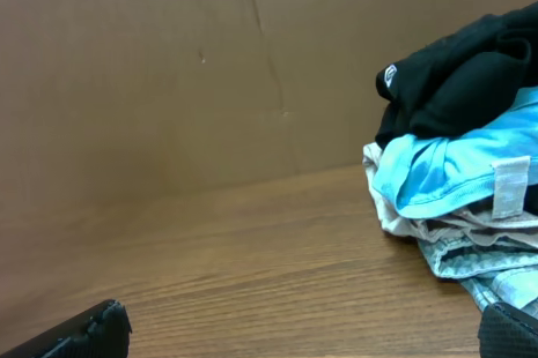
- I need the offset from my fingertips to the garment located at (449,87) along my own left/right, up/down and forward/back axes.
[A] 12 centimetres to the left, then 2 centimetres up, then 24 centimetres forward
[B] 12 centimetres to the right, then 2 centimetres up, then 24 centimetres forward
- [B]
